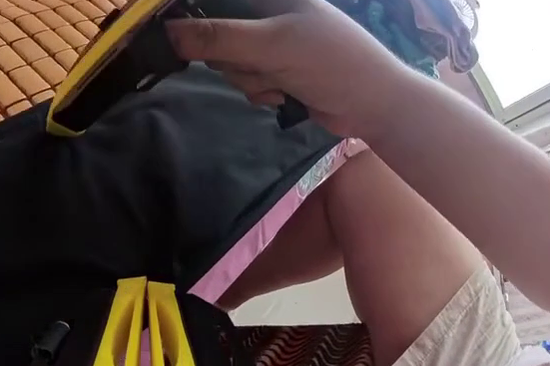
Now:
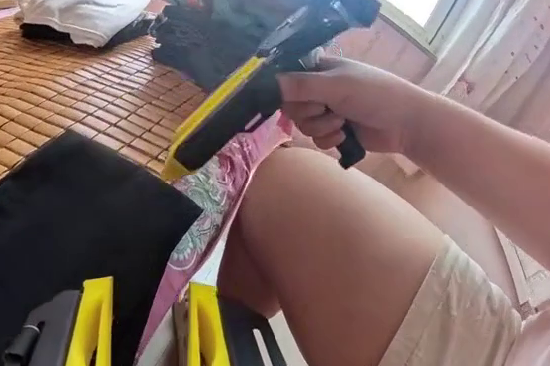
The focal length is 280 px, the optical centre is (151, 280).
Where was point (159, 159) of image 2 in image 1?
hidden
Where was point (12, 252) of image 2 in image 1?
[203, 114]
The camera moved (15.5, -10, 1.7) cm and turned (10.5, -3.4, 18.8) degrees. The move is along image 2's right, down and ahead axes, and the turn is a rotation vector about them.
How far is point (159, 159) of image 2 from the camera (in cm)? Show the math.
In image 1: hidden, so can't triangulate
Depth ≈ 37.9 cm
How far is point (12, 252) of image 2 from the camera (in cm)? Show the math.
In image 1: (203, 114)
Lens distortion: too large to triangulate
Depth ≈ 25.6 cm
